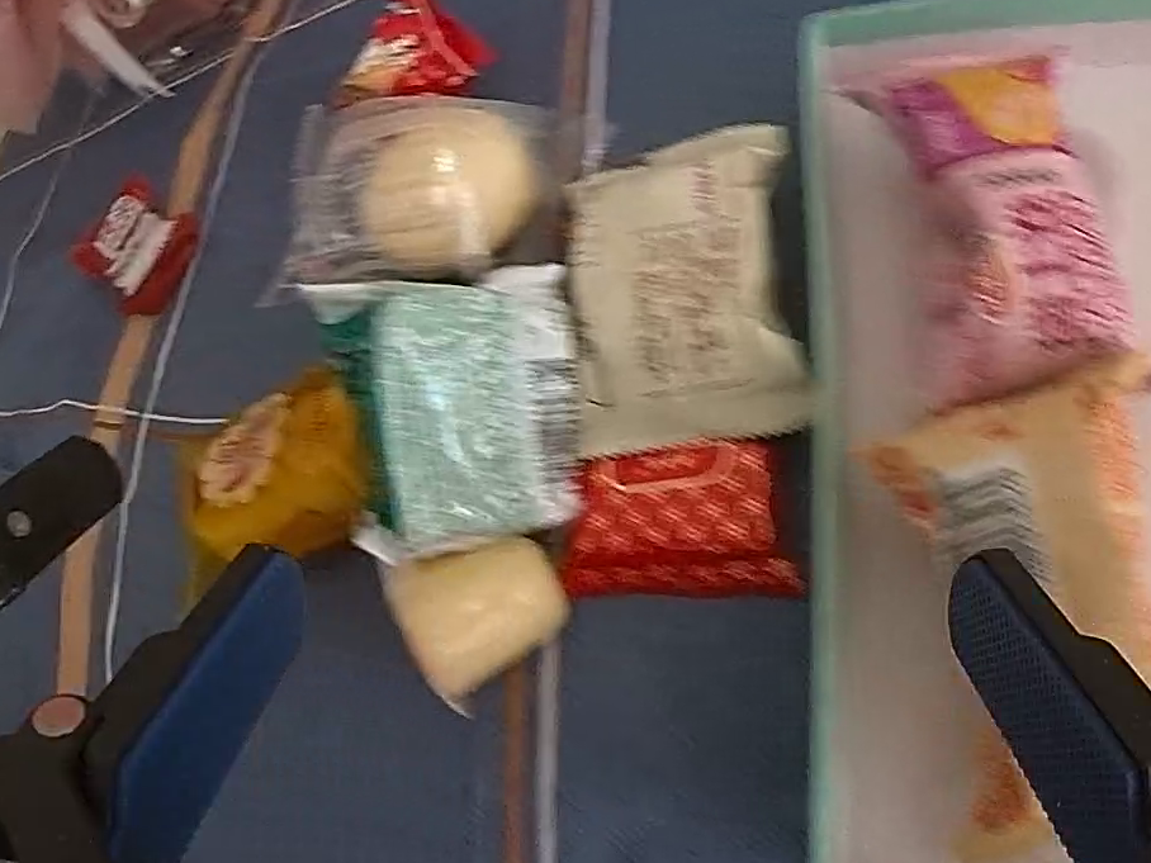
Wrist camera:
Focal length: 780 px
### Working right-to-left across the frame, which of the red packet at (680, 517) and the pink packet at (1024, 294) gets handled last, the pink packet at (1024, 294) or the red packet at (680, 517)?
The red packet

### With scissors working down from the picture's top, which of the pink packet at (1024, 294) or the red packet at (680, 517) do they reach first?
The pink packet

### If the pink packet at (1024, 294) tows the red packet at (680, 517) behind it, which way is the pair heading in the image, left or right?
Right

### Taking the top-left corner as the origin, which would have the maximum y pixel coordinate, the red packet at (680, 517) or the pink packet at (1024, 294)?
The red packet

